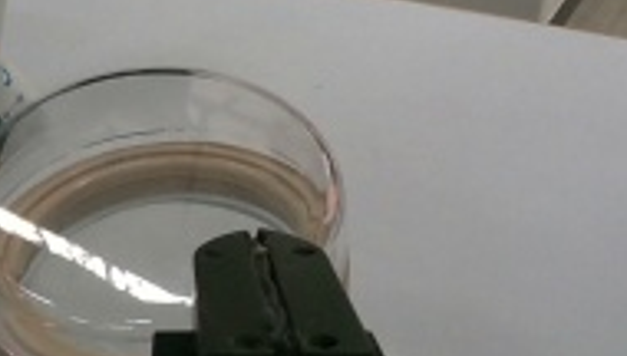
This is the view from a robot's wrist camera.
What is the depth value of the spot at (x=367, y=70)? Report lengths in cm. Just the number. 41.9
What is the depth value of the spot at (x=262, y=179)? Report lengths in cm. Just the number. 15.8
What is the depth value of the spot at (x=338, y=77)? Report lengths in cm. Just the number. 41.2
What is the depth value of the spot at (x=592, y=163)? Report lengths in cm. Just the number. 34.4
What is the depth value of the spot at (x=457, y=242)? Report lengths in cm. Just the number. 29.8
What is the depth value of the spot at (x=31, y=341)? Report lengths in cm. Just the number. 10.8
